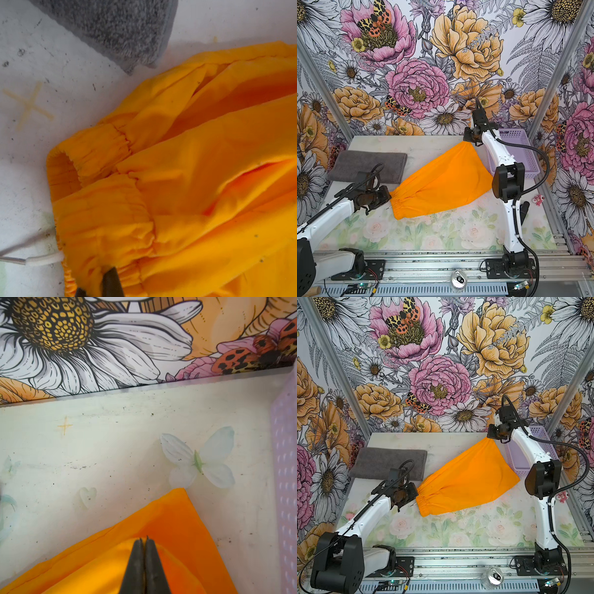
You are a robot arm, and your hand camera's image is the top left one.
The direct distance between the white drawstring at (42,260) and pixel (10,144) works out to 0.08 meters.
Of the white drawstring at (42,260) and pixel (233,42), the shallower in depth is the white drawstring at (42,260).
From where the picture was taken, pixel (13,62) is about 0.12 meters away.
The estimated depth of pixel (95,99) from the camera is 0.15 meters.
From the viewpoint of this photo, pixel (60,79) is 0.14 meters away.
